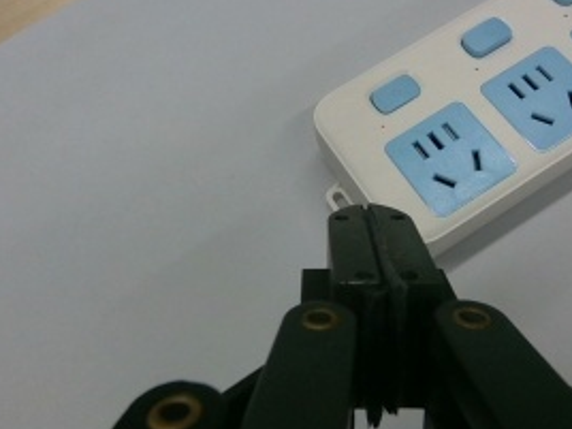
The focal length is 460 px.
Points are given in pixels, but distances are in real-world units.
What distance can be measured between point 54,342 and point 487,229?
0.593ft

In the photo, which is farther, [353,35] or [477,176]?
[353,35]

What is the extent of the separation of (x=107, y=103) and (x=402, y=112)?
14.9 centimetres

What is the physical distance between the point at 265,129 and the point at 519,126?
0.108 m

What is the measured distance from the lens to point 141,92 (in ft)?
0.776

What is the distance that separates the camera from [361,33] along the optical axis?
22.2cm

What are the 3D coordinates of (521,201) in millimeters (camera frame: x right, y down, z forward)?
(94, -5, 177)

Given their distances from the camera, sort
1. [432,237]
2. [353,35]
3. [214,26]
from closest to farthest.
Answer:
[432,237], [353,35], [214,26]

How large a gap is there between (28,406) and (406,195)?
0.547 feet

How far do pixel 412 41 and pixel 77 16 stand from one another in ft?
0.605

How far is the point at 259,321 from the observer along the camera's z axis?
18.3 cm

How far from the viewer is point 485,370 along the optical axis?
0.059 m

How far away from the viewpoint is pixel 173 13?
0.252m

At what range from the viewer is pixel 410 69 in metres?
0.175

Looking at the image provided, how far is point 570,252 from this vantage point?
16.6 cm

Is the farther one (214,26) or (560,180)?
(214,26)

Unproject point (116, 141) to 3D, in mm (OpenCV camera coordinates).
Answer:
(-80, -35, 229)

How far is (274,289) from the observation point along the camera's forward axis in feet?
0.611

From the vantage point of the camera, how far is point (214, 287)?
0.192 m

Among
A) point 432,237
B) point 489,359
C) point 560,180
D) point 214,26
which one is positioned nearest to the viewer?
point 489,359

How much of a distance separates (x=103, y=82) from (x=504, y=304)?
216 millimetres

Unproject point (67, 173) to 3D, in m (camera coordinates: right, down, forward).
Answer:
(-0.102, -0.019, 0.228)

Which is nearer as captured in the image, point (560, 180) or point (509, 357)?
point (509, 357)
